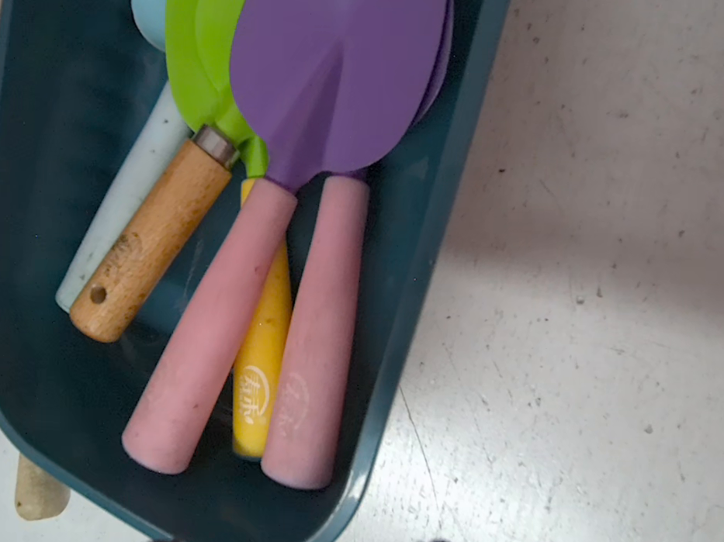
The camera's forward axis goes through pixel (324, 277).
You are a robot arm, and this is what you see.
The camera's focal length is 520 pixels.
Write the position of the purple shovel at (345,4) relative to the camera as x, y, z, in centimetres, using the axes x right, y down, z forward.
(1.2, -8.4, 17.2)
